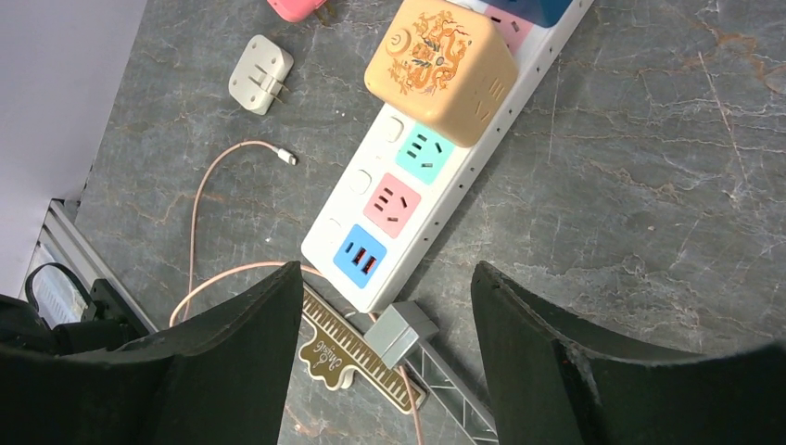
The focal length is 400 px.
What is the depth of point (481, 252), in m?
0.27
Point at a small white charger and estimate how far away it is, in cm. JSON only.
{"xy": [261, 75], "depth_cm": 37.1}
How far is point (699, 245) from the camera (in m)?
0.21
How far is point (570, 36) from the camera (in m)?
0.25
